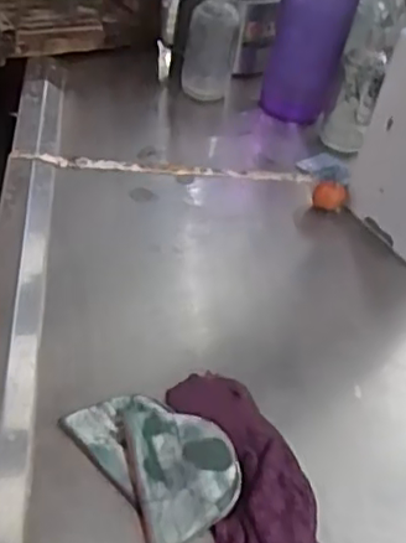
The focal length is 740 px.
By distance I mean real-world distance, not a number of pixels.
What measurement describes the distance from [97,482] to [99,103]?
473 millimetres

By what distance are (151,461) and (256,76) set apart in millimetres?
556

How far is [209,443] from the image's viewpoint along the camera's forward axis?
1.446 feet

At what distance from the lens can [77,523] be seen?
413 mm

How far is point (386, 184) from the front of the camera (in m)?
0.65

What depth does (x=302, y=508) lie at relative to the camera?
434 millimetres

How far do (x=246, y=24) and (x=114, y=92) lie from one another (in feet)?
0.55

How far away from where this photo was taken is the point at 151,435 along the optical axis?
1.455ft

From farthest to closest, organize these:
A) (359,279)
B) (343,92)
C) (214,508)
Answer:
(343,92), (359,279), (214,508)

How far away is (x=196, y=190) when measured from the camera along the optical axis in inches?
26.90

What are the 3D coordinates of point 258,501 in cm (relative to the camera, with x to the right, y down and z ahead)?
(3.0, 12.7, 42.8)

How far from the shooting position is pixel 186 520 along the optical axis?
41.8cm

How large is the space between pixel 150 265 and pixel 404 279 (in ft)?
0.70

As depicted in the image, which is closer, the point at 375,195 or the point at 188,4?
the point at 375,195

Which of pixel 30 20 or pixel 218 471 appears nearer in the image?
pixel 218 471

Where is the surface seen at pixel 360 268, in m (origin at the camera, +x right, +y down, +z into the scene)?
(0.131, -0.004, 0.641)

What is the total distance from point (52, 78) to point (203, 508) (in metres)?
0.55

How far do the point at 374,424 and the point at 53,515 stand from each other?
222 millimetres

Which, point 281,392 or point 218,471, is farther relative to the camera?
point 281,392

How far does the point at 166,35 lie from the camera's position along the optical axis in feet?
2.83

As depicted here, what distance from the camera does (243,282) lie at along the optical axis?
0.59m

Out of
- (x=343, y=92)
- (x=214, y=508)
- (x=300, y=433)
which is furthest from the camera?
(x=343, y=92)

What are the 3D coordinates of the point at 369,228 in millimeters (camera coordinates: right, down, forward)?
(147, -39, 679)
